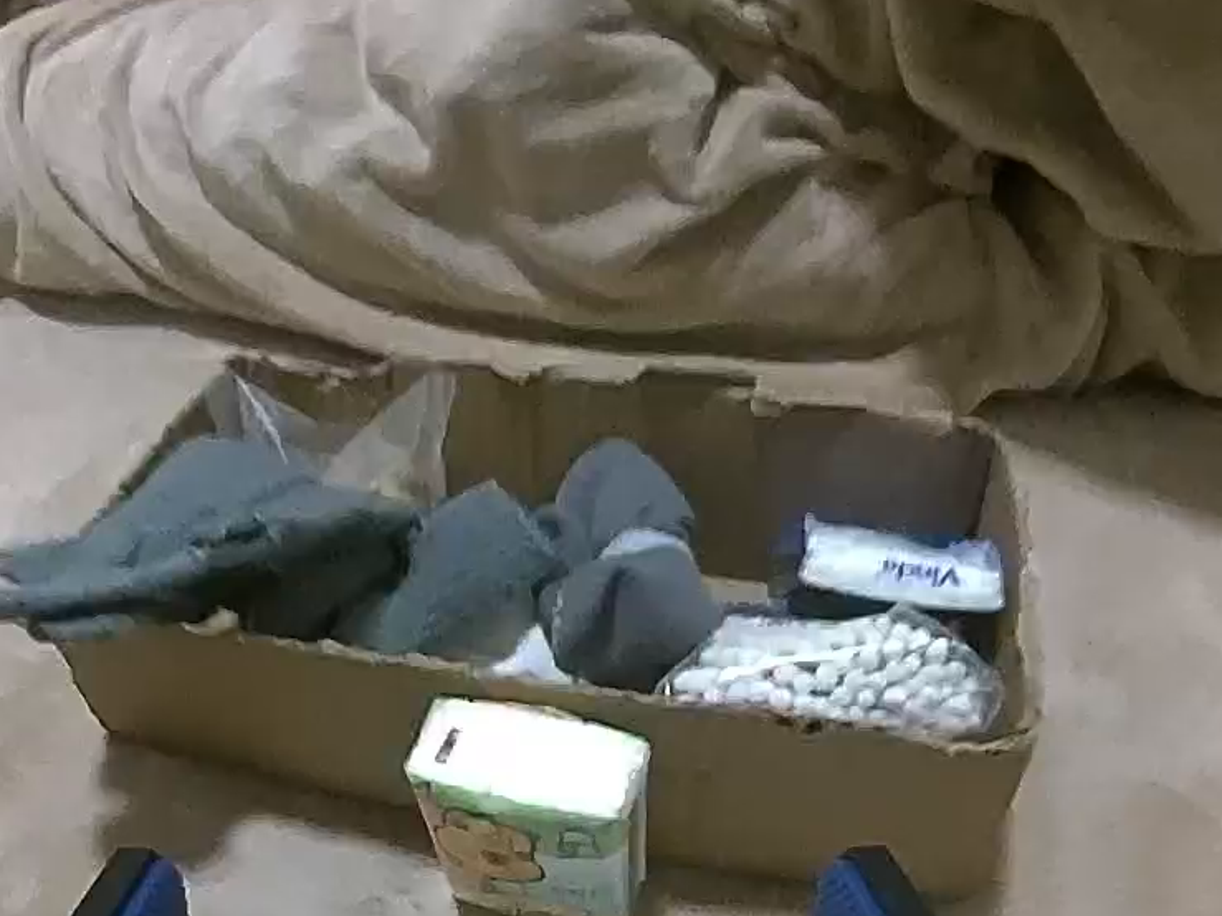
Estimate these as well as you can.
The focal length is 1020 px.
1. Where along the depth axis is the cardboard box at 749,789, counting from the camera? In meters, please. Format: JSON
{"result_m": 0.220}
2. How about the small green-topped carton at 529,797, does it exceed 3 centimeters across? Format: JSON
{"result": true}
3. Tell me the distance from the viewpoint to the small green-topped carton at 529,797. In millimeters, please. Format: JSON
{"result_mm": 200}
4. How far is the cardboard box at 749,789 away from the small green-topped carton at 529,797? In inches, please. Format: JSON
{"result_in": 2.1}
